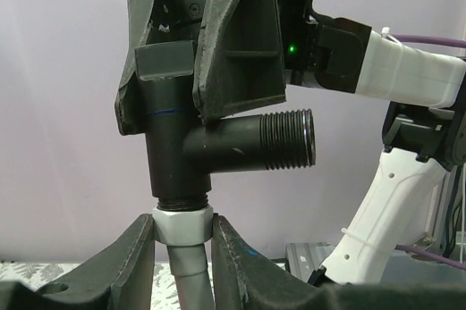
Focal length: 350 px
Operator: 4 cm of clearance, enough for the black fitting at (274, 140)? (yes/no)
Robot: yes
